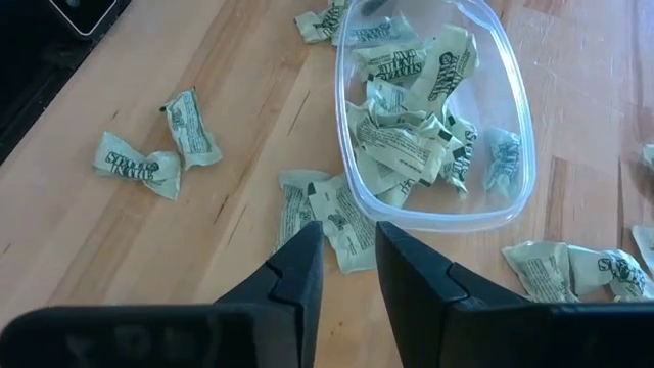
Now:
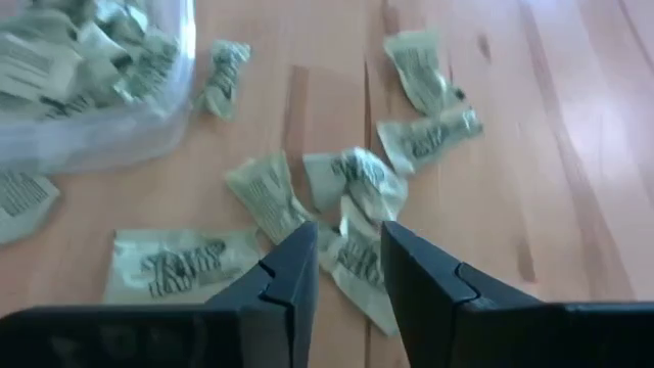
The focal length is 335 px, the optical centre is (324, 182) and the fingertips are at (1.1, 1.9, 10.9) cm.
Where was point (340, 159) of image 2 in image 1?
[609, 260]
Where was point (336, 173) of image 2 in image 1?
[602, 270]
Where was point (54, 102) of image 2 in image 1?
[426, 183]
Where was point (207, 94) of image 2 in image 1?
[498, 179]
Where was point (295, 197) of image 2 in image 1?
[564, 282]
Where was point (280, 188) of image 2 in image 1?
[557, 273]
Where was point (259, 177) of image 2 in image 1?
[538, 259]
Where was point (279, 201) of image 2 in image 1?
[556, 284]
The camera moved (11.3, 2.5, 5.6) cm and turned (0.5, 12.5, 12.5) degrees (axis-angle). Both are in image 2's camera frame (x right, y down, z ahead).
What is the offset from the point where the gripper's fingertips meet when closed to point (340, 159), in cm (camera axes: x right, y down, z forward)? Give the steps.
Match in image 1: (609, 260)
Lens distortion: small
With the camera's turn undone = (609, 260) rotated by (-0.5, -12.5, -12.5) degrees = (510, 204)
Parallax in x = 510 - 340 = 170 px
Pixels from centre = 510 - 324 = 186 px
Depth = (focal length × move right - pixels from centre × move ahead) / parallax = (335 × 11.3 - 186 × 5.6) / 170 = (3785.5 - 1041.6) / 170 = 2743.9 / 170 = 16.1 cm
Right of the camera = (x - centre x) × depth / focal length = (340 - 324) × 16.1 / 335 = 0.8 cm
Down from the camera = (y - centre y) × depth / focal length = (159 - 182) × 16.1 / 335 = -1.1 cm
From the fingertips = (right, down, depth) - fingertips = (0.8, -1.1, 16.1) - (1.1, 1.9, 10.9) = (-0.3, -3.0, 5.2) cm
Between the fingers? no
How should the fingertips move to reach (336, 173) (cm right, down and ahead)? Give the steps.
Match in image 1: (602, 270)
Lens distortion: small
With the camera's turn undone = (602, 270) rotated by (-0.5, -12.5, -12.5) degrees = (507, 214)
Parallax in x = 507 - 336 = 171 px
Pixels from centre = 507 - 324 = 183 px
Depth = (focal length × move right - pixels from centre × move ahead) / parallax = (335 × 11.3 - 183 × 5.6) / 171 = (3785.5 - 1024.8) / 171 = 2760.7 / 171 = 16.1 cm
Right of the camera = (x - centre x) × depth / focal length = (336 - 324) × 16.1 / 335 = 0.6 cm
Down from the camera = (y - centre y) × depth / focal length = (173 - 182) × 16.1 / 335 = -0.4 cm
From the fingertips = (right, down, depth) - fingertips = (0.6, -0.4, 16.1) - (1.1, 1.9, 10.9) = (-0.5, -2.3, 5.2) cm
Between the fingers? no
